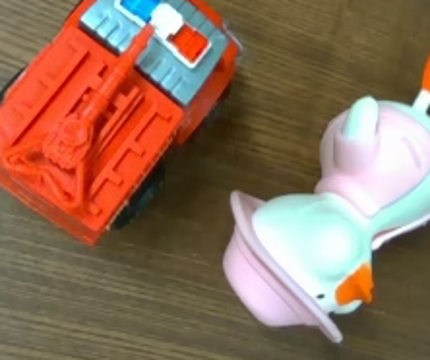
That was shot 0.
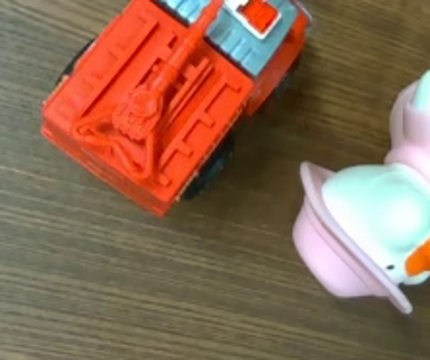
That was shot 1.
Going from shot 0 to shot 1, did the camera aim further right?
no
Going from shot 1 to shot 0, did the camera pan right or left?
right
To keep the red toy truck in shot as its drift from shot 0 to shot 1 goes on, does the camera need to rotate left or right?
right
